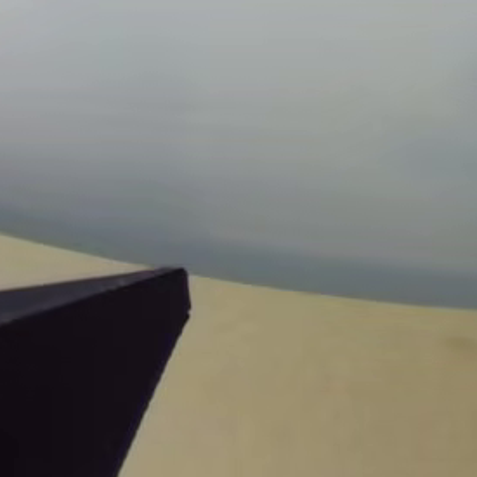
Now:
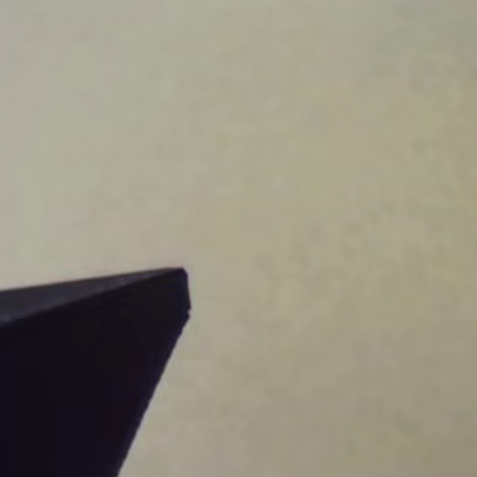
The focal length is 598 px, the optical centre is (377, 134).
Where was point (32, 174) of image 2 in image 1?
out of view
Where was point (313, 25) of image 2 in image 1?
[267, 353]
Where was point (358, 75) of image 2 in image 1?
[307, 390]
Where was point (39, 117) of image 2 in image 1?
hidden
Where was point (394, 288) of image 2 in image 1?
out of view
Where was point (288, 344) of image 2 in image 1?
out of view
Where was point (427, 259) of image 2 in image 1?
out of view
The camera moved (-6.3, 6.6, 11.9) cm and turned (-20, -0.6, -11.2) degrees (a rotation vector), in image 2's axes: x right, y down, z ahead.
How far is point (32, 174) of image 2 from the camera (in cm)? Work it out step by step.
In image 1: out of view, so can't triangulate
Depth by eye ≈ 30.2 cm
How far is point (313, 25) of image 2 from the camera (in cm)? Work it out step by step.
In image 1: (267, 353)
Lens distortion: too large to triangulate
Depth by eye ≈ 39.6 cm
